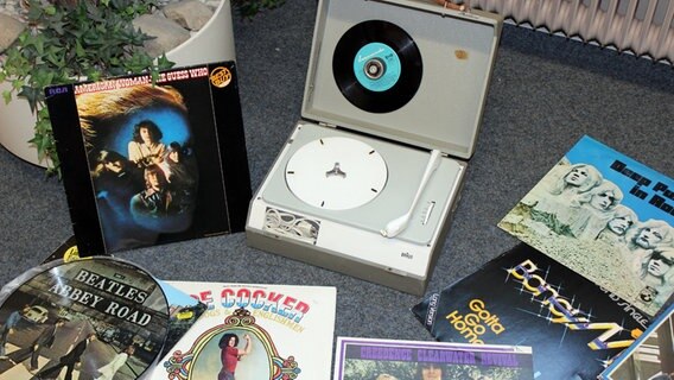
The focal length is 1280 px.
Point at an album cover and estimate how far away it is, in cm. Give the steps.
Position in the image: (152, 157)
Edges: (62, 173), (242, 140)
Apparent size = √((242 - 62)² + (173 - 140)²) = 183 px
True size ≈ 30.4 cm
Distance = focal length · true size / apparent size = 1280 · 30.4 / 183 = 212.6 cm
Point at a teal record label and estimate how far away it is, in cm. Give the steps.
Position in the image: (376, 67)
Edges: (364, 45), (389, 88)
Apparent size = √((389 - 364)² + (88 - 45)²) = 50 px
True size ≈ 8.5 cm
Distance = focal length · true size / apparent size = 1280 · 8.5 / 50 = 217.6 cm
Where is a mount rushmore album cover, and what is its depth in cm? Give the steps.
Position in the image: (603, 222)
Edges: (544, 177), (672, 277)
Apparent size = √((672 - 544)² + (277 - 177)²) = 162 px
True size ≈ 28.3 cm
Distance = focal length · true size / apparent size = 1280 · 28.3 / 162 = 223.6 cm
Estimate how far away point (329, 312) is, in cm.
211.5
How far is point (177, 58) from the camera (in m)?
2.18
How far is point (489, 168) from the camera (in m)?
2.36
